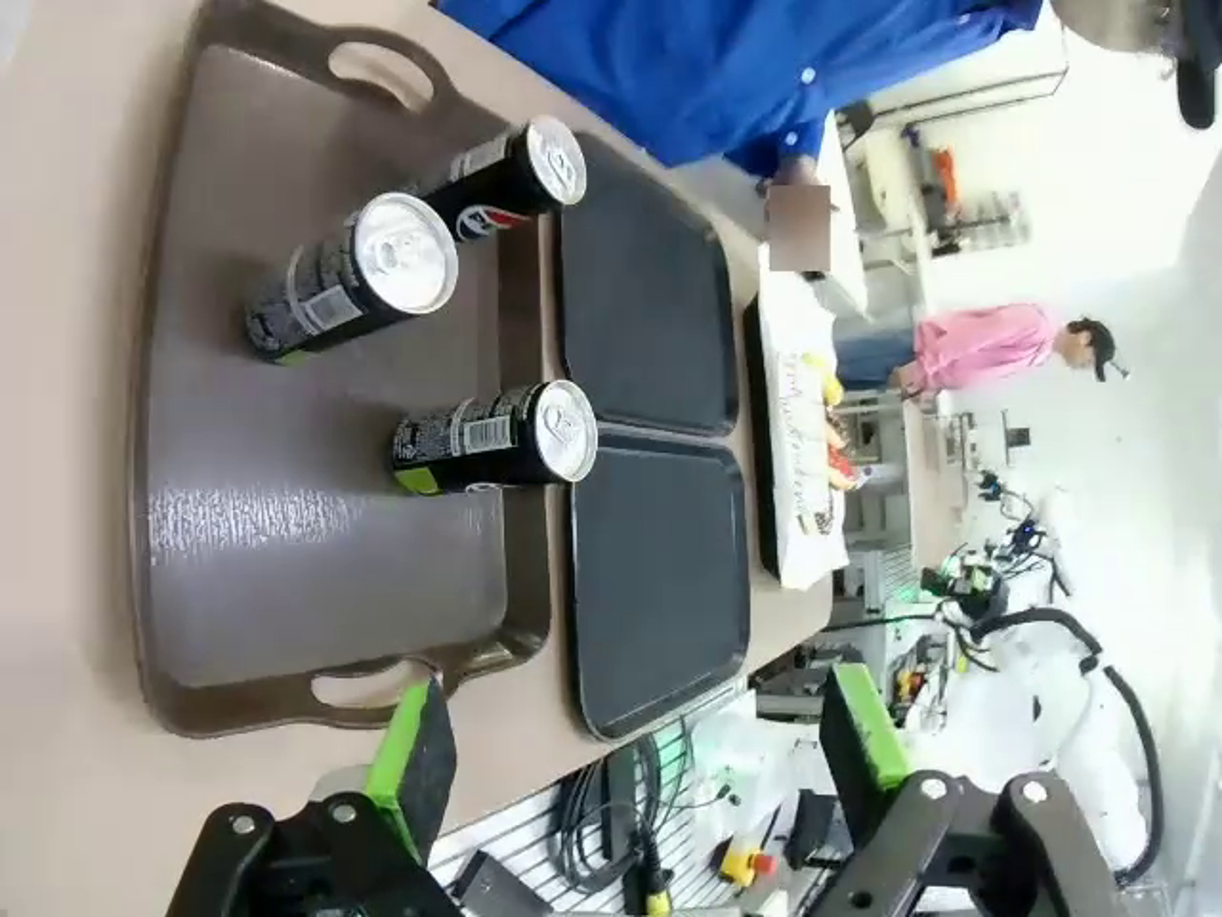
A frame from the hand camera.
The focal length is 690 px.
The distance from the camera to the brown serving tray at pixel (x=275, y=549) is 0.329m.
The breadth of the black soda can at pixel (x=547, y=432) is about 0.045m.
